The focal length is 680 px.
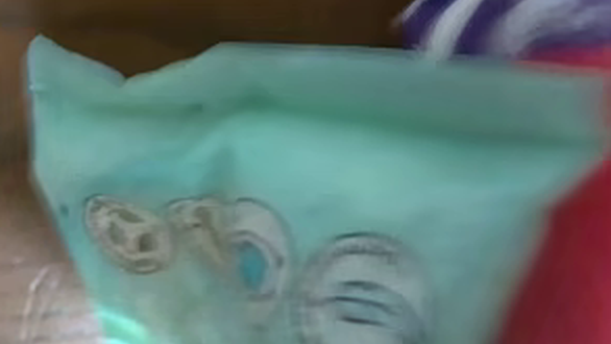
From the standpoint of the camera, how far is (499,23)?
7.7 centimetres

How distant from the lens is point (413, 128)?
0.250 ft

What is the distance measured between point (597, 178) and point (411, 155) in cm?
2.0

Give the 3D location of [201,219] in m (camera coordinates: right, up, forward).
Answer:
(-0.013, -0.006, 0.084)

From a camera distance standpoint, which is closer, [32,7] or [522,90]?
[522,90]

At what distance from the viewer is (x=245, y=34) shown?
116 millimetres

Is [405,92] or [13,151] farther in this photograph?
[13,151]

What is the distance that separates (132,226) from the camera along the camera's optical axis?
90 millimetres

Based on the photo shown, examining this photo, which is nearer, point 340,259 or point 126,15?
point 340,259

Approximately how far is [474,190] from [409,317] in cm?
1.6

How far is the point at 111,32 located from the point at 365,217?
6.0 cm

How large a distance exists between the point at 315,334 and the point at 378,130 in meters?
0.024

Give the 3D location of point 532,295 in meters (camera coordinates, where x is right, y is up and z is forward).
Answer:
(0.026, -0.014, 0.074)

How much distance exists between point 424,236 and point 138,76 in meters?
0.062

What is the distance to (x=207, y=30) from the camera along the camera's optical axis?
4.51 inches

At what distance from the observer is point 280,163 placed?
0.079 metres

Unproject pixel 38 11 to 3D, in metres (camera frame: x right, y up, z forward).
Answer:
(-0.042, 0.025, 0.110)

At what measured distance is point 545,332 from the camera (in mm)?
75

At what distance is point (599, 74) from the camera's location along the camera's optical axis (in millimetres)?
72

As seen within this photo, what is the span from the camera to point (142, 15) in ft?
0.369
